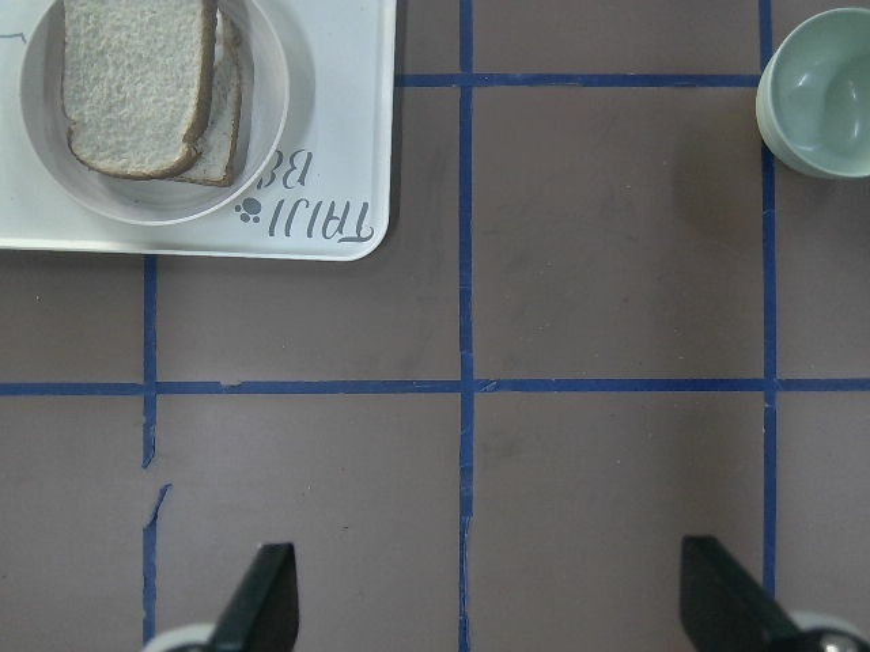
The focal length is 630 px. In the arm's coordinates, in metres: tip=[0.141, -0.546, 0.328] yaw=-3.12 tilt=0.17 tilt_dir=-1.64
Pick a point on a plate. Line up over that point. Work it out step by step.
Plate: pixel (133, 203)
Where the gripper would land: (449, 426)
Gap right in the picture ≈ -0.239 m
Gap up in the picture ≈ 0.178 m
Picture right, in the arm's axes = (cos(yaw), sin(yaw)) = (cos(-3.12), sin(-3.12)) = (-1.000, -0.022)
Picture up, in the arm's axes = (-sin(yaw), cos(yaw)) = (0.022, -1.000)
Move = gap right * picture right + gap up * picture up = -0.239 * (-1.000, -0.022) + 0.178 * (0.022, -1.000) = (0.243, -0.173) m
Goal = tip + move = (0.141, -0.546) + (0.243, -0.173) = (0.384, -0.719) m
Length of the move = sqrt(0.243^2 + (-0.173)^2) = 0.298 m
Lined up before moving (within 0.02 m)? 0.298 >= 0.02, so no
